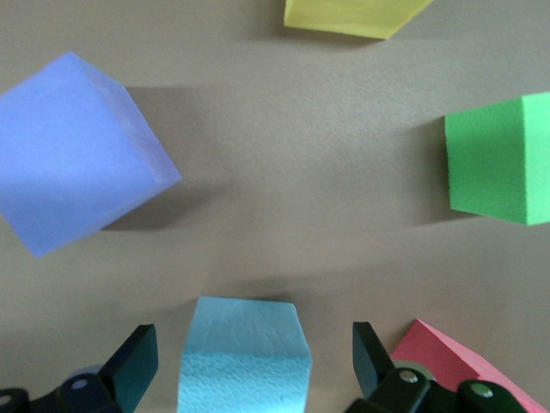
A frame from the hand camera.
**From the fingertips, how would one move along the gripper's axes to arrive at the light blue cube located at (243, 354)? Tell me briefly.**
The light blue cube located at (243, 354) is 0 cm left, 1 cm down and 1 cm back.

